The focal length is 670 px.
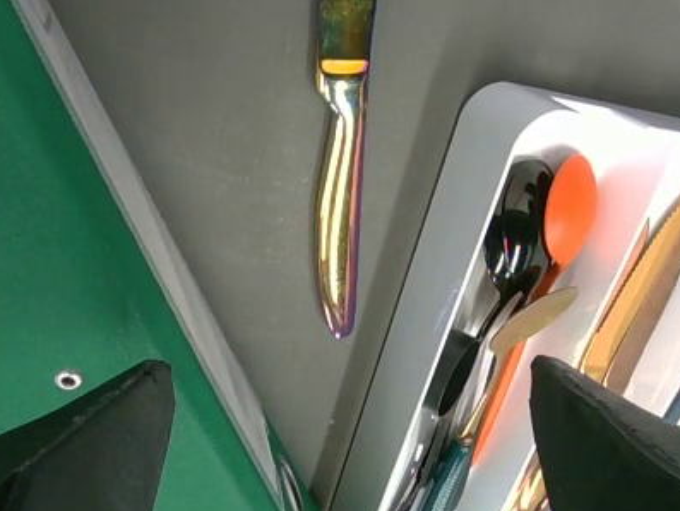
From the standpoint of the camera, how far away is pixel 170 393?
0.149 meters

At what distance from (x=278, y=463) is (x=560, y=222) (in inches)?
5.77

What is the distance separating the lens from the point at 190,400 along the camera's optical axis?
0.177 m

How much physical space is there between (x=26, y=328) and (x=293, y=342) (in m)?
0.137

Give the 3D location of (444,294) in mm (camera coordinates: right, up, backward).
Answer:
(40, -15, -257)

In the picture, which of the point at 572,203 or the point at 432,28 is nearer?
the point at 432,28

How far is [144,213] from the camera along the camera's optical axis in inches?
7.23

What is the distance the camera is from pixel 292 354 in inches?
11.06

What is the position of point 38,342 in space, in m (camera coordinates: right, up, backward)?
(-0.071, -0.020, -0.156)

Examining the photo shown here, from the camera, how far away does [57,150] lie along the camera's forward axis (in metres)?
0.138

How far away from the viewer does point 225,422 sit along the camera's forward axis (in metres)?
0.188

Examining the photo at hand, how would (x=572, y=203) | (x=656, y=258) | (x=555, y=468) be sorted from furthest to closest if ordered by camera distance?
(x=656, y=258) → (x=572, y=203) → (x=555, y=468)

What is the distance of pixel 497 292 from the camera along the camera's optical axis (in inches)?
11.27

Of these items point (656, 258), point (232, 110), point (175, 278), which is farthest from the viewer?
point (656, 258)

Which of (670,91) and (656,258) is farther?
(656,258)

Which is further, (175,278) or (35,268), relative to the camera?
(175,278)

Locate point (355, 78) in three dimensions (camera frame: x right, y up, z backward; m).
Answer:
(0.005, 0.059, -0.225)

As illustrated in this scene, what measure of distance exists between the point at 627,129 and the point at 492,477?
0.604 feet

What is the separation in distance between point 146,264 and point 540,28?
0.172m

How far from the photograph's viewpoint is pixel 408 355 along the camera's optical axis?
0.913 feet

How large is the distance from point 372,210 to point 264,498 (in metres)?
0.114

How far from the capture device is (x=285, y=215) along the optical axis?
0.249 meters

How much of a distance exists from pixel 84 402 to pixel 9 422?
6.5cm
